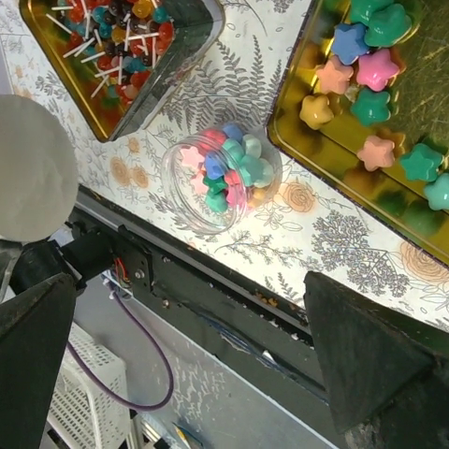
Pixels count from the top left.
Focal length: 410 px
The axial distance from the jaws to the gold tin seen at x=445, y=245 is 5.7 centimeters.
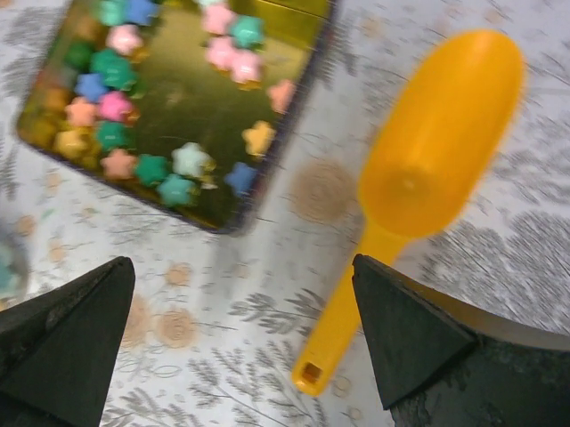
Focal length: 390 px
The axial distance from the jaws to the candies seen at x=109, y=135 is 14.9 centimeters.
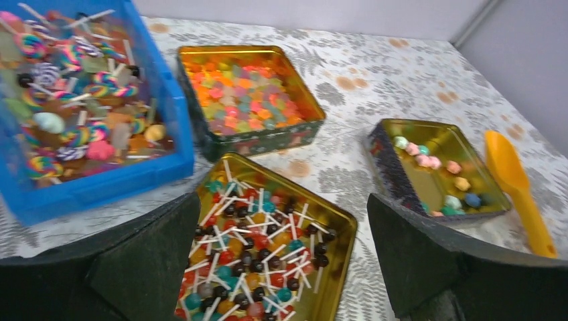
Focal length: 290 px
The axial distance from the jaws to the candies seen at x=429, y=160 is 23.1 centimeters.
